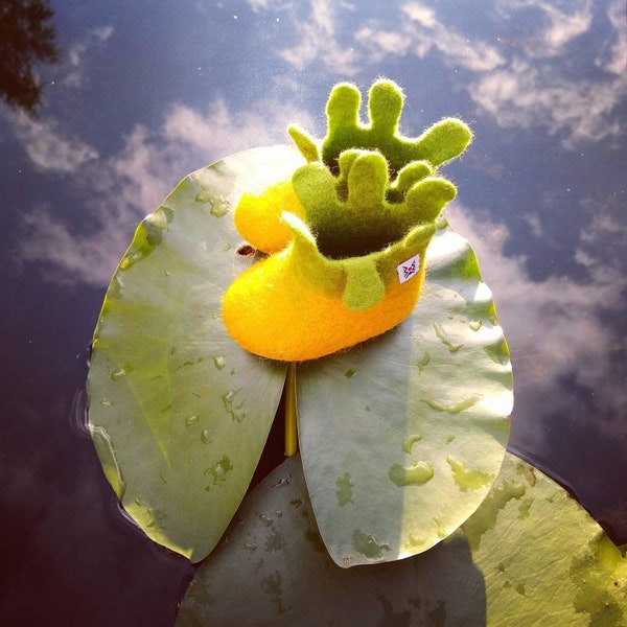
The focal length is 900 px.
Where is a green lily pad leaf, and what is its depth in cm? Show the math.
Location: (423, 588)
Edge pixels: (198, 573), (624, 560)
Size in the image = √((624 − 198)² + (573 − 560)²) = 426 px
Actual size ≈ 22.0 cm
Distance = focal length × actual size / size in the image = 900 × 22.0 / 426 = 46.5 cm
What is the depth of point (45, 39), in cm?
65.0
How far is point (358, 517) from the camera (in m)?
0.45
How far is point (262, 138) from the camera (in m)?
0.62
